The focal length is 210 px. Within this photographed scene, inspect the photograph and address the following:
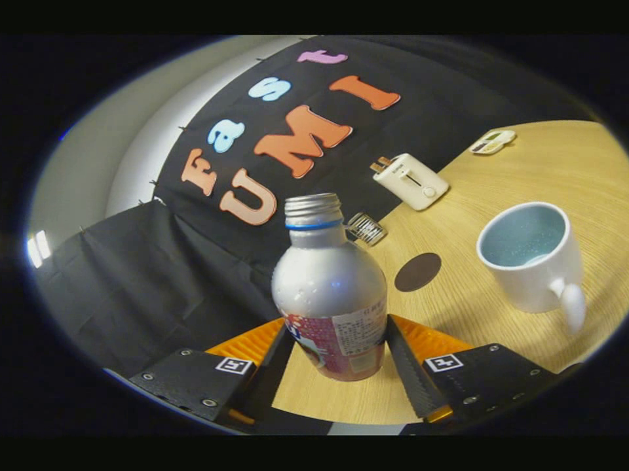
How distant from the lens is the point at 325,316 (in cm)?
9.2

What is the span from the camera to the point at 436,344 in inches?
3.27

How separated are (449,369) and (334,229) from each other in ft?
0.29

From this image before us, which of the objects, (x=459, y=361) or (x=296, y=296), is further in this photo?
(x=296, y=296)

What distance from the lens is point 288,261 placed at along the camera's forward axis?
0.344ft

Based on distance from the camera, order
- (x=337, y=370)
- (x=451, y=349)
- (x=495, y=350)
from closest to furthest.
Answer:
(x=495, y=350), (x=451, y=349), (x=337, y=370)

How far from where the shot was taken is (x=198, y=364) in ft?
0.21

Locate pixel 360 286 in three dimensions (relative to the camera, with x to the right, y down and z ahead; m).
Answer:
(0.021, 0.027, 0.094)

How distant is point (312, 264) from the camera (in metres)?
0.10

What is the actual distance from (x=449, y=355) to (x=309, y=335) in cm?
7.0

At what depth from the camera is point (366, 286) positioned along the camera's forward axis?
95 mm

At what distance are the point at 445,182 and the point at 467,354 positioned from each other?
49.7cm

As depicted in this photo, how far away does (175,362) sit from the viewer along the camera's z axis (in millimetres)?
63

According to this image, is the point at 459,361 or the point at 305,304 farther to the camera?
the point at 305,304

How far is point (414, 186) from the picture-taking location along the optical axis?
18.15 inches

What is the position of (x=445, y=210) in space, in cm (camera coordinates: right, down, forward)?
(27.7, -6.5, 39.3)

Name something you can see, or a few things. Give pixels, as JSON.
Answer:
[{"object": "table", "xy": [497, 335]}, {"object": "cup", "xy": [533, 258]}, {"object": "dark round coaster", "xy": [417, 272]}]

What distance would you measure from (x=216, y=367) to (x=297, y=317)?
4.9 centimetres
